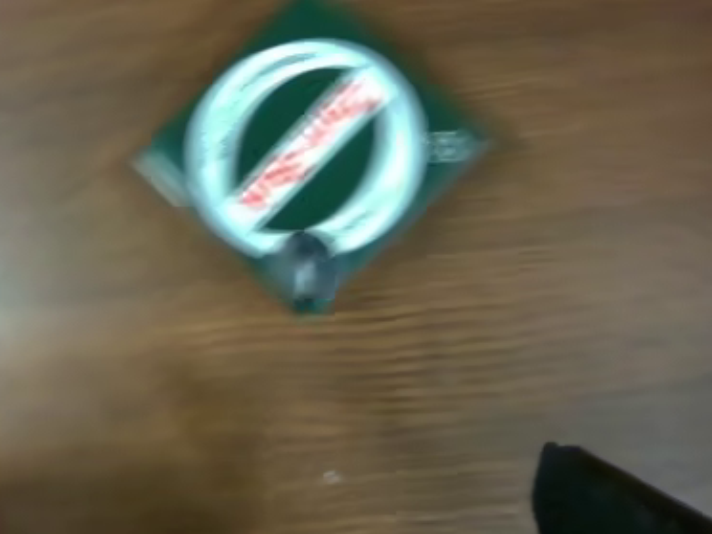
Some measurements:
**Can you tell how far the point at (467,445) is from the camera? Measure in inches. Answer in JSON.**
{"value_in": 7.2}

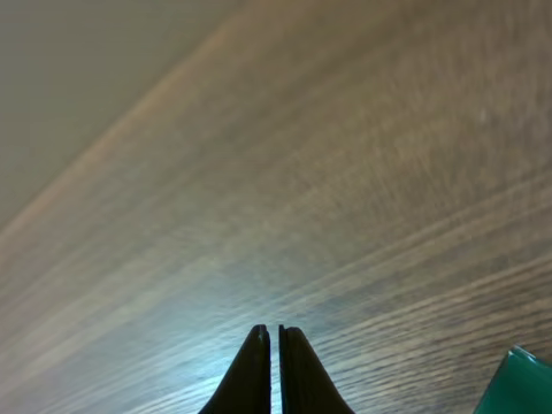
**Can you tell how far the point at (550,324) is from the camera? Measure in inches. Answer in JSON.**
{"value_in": 4.8}

